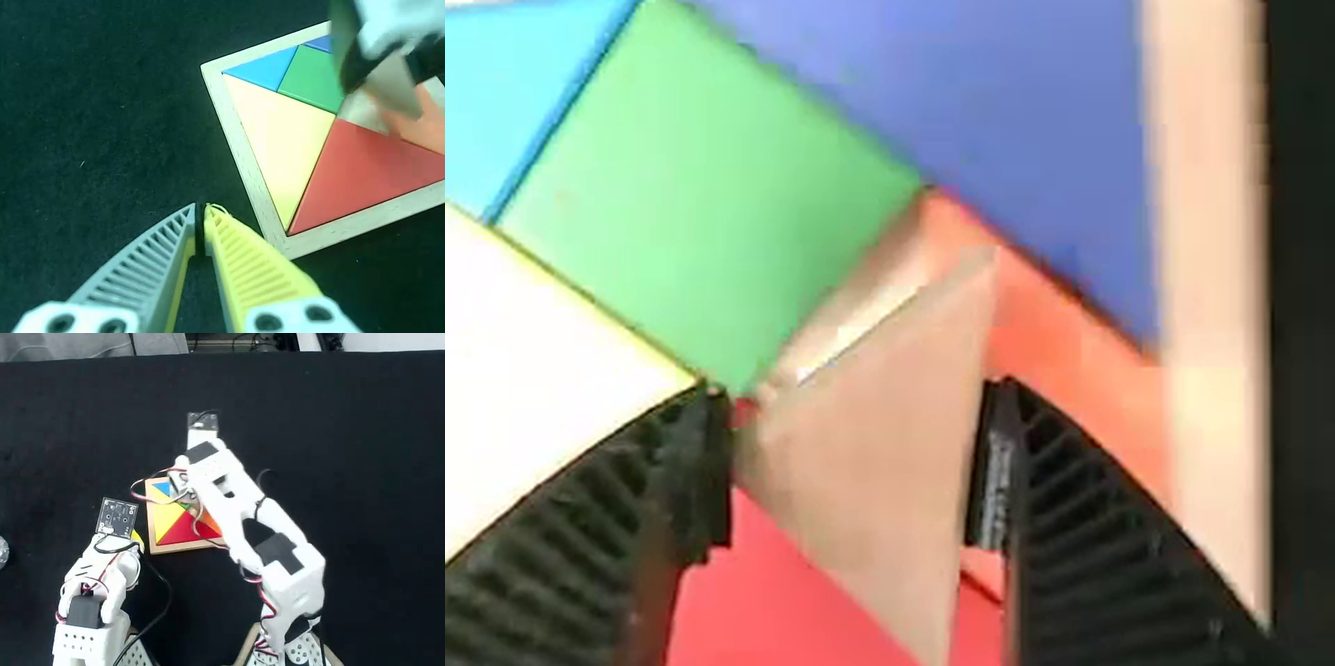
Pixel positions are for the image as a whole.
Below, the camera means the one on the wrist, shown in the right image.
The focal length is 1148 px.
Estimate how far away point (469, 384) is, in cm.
15.4
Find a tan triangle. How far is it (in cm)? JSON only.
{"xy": [876, 502], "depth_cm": 13.1}
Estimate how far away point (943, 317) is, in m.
0.12
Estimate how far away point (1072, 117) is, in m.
0.13
